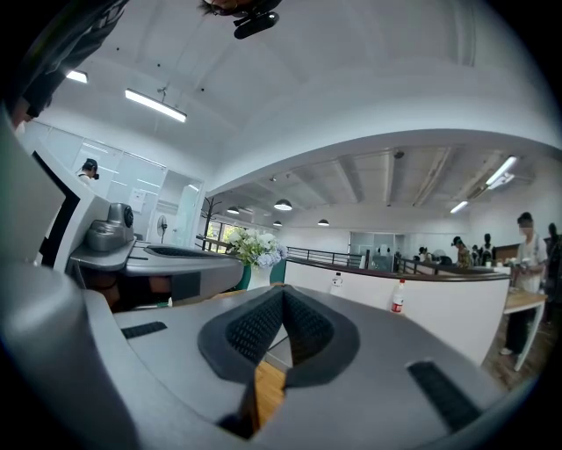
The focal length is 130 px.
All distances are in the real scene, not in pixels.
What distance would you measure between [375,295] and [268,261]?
815 millimetres

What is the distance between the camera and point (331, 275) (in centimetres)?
91.2

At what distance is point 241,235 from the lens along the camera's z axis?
1.377 feet

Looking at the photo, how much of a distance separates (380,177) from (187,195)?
6.076m

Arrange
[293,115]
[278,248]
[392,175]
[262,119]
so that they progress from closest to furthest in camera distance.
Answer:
[278,248] → [293,115] → [262,119] → [392,175]

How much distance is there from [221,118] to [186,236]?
9.787ft

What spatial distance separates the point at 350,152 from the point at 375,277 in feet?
3.997

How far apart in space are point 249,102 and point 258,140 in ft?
3.316

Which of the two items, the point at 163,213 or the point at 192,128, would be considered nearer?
the point at 192,128

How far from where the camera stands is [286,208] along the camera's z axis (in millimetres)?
3789

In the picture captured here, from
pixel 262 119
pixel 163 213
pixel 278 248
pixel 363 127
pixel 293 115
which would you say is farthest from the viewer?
pixel 163 213

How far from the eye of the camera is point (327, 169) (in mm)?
3980

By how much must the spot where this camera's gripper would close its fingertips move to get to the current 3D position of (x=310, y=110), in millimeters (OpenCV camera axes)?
(407, -1622, 1396)

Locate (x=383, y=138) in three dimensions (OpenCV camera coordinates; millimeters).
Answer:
(930, -768, 910)

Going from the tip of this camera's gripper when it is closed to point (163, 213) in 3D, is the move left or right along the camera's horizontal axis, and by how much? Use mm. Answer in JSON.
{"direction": "left", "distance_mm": 4349}

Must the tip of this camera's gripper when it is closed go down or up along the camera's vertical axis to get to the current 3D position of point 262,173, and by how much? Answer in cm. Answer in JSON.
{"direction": "up", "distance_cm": 81.7}

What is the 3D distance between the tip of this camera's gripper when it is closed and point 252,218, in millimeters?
6453

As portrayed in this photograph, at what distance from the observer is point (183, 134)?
252.7 cm

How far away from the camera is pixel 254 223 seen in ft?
21.324

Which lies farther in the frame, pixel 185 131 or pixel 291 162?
pixel 185 131

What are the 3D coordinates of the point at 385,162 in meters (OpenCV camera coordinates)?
(2.969, -1.712, 2.996)

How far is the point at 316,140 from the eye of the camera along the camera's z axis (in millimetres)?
1326

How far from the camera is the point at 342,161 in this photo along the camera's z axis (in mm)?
3470

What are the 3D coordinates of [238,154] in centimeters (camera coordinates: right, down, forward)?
(-91.8, -143.6, 253.6)

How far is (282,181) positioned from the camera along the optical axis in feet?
16.451

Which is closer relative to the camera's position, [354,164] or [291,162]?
[291,162]

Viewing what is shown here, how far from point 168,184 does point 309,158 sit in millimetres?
3900
